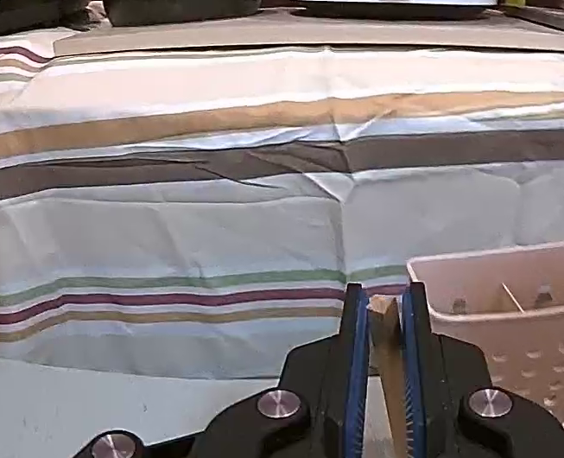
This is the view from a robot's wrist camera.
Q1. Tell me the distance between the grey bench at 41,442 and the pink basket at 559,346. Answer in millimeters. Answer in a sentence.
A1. The pink basket at 559,346 lies at a distance from the grey bench at 41,442 of about 366 mm.

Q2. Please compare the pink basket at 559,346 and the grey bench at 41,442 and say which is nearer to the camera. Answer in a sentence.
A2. Looking at the pink basket at 559,346 and the grey bench at 41,442, what sits nearer the lens is the pink basket.

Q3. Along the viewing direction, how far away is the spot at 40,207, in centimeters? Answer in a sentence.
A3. From where the picture was taken, the spot at 40,207 is about 49.1 cm away.

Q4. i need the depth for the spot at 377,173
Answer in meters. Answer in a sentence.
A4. The camera is separated from the spot at 377,173 by 0.439 m.

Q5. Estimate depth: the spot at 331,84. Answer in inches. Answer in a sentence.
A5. Seen from the camera, the spot at 331,84 lies at a depth of 17.2 in.

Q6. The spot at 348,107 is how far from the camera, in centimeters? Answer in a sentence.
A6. In this image, the depth of the spot at 348,107 is roughly 42.7 cm.

